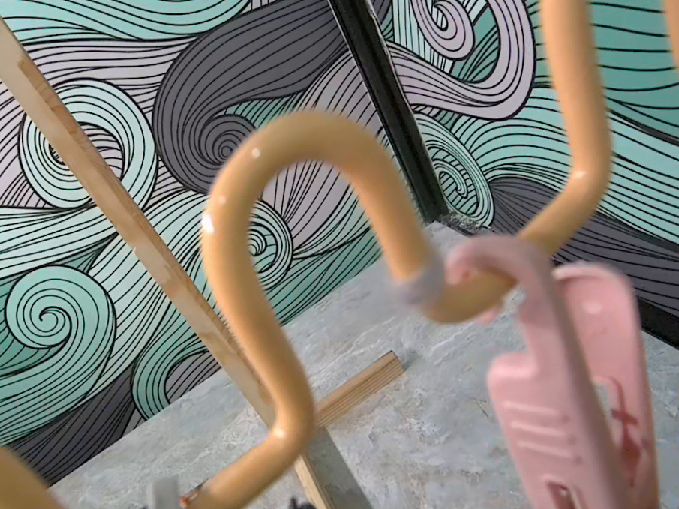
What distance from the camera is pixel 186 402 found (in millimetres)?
697

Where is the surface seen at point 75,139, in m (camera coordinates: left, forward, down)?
(0.192, 0.339, -0.079)

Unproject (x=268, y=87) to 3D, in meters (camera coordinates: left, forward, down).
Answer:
(0.098, 0.670, -0.204)

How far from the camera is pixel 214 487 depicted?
9.0 centimetres

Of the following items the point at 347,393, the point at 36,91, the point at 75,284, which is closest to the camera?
the point at 36,91

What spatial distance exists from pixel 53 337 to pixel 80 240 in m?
0.145

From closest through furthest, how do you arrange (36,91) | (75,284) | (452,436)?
(36,91) → (452,436) → (75,284)

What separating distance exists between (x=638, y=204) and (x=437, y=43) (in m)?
0.249

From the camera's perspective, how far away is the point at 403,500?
17.58 inches

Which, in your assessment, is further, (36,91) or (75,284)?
(75,284)

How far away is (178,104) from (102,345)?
339 millimetres

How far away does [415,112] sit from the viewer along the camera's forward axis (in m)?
0.701

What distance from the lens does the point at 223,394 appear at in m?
0.677

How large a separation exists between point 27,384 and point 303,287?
17.12 inches

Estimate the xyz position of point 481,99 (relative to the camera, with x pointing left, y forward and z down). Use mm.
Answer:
(-135, 572, -146)

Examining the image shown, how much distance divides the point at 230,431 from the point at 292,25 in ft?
1.595

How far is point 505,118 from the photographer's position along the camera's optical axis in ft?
1.829

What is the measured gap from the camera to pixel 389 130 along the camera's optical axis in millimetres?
731

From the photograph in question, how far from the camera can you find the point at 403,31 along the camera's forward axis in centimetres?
63.3

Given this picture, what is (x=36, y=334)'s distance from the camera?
63.9 centimetres

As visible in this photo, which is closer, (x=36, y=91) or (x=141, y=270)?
(x=36, y=91)

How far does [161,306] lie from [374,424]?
1.145 feet

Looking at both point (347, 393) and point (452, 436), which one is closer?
point (452, 436)
